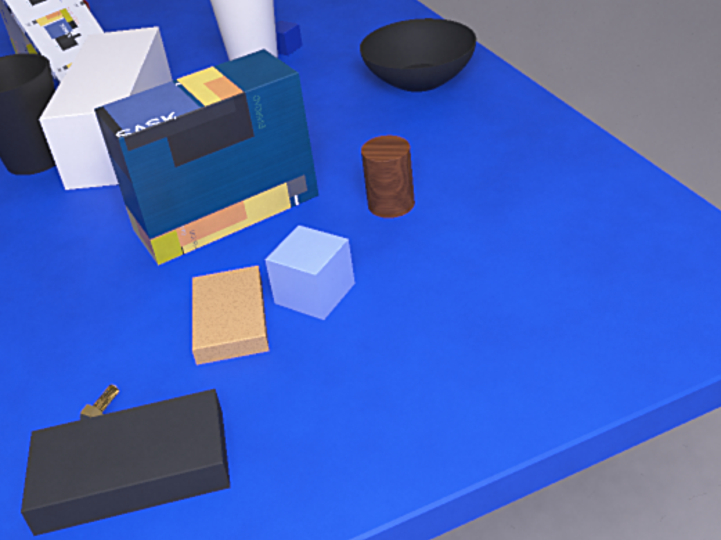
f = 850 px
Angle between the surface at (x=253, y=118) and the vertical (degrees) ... 0
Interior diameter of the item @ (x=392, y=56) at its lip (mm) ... 111
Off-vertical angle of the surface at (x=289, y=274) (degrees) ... 1
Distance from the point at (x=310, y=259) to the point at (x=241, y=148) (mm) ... 120
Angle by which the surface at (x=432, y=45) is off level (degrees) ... 48
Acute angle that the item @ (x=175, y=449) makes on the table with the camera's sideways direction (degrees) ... 12
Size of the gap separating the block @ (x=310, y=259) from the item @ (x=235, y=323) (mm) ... 7
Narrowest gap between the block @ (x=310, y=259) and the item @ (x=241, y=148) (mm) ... 77
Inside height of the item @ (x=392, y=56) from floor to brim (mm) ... 37
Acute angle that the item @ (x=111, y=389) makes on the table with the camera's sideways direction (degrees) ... 67
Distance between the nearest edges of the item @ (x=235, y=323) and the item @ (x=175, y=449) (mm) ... 45
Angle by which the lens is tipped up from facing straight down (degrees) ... 51
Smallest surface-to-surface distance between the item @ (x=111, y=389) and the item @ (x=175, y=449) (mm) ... 10
